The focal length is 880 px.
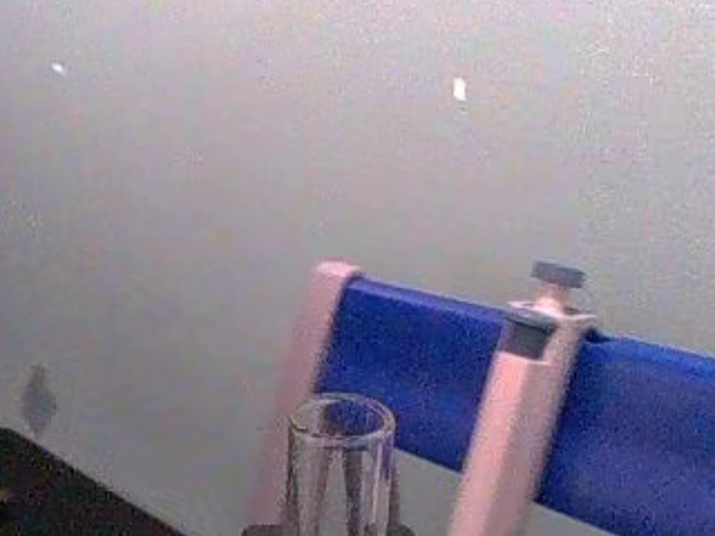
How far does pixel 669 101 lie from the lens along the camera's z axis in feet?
1.371

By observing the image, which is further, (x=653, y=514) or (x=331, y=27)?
(x=331, y=27)

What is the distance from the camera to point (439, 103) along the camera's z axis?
19.79 inches

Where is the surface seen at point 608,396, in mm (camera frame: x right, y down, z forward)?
(91, 47, 327)

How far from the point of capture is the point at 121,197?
2.377 feet

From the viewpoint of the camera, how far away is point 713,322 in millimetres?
415

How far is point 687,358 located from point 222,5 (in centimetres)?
42.4

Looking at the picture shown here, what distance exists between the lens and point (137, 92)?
2.276 ft

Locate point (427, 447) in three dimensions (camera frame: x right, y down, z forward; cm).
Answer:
(2.9, 7.6, 37.3)

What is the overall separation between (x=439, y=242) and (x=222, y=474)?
0.279 metres

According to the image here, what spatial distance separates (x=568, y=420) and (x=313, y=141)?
29.5cm

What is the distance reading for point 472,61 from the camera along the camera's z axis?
0.485m

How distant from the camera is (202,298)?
66.8 cm

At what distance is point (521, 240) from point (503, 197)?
0.025 metres

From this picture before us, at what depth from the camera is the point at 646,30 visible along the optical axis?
420 mm

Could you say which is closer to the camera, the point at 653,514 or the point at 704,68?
the point at 653,514

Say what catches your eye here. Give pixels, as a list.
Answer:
- test tube (340, 508)
